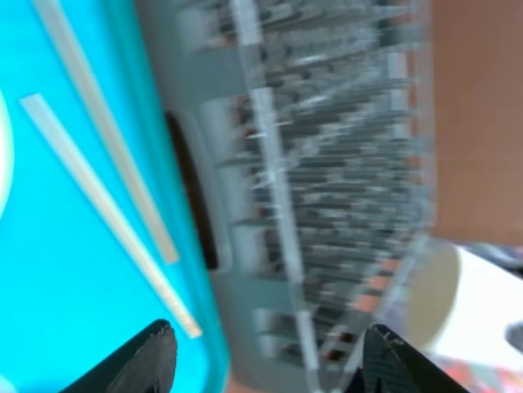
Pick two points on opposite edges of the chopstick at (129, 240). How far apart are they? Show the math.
True span: about 23.9 cm
Opposite edges: (29, 96), (196, 336)
Span in the image = sqrt((196 - 29)^2 + (336 - 96)^2) = 292 px
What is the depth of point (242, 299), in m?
0.354
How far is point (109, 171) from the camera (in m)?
0.272
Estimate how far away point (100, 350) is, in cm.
27.1
